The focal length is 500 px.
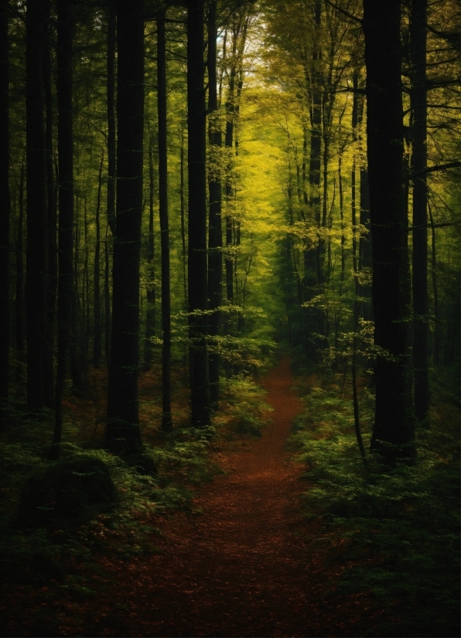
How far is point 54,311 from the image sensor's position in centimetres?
1445

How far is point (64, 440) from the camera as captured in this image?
36.3 ft

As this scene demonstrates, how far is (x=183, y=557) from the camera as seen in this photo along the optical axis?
6711mm

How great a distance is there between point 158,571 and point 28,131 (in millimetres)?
10651

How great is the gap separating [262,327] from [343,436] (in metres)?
15.8

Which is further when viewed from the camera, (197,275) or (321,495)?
(197,275)

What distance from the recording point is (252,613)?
5.15 meters

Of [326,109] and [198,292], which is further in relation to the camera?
[326,109]

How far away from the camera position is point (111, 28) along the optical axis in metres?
15.2

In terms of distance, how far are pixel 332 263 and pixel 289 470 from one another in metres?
20.1

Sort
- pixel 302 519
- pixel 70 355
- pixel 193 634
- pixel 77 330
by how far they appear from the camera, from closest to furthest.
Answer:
pixel 193 634
pixel 302 519
pixel 77 330
pixel 70 355

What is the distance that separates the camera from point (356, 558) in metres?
5.92

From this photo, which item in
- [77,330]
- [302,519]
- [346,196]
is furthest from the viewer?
[346,196]

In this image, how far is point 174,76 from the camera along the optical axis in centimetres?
1841

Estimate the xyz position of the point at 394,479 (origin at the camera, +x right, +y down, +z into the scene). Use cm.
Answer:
(256, 251, 785)

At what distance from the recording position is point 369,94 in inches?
336

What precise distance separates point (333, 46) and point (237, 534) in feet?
55.1

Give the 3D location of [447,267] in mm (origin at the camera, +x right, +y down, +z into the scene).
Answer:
(12655, -3000, 29266)

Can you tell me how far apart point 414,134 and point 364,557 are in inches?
455

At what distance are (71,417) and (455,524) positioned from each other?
10999 mm

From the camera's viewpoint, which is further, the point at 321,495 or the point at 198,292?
the point at 198,292

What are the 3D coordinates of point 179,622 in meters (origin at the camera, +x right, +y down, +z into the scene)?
(-0.50, 3.01, 4.97)

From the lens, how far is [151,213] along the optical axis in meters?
22.5
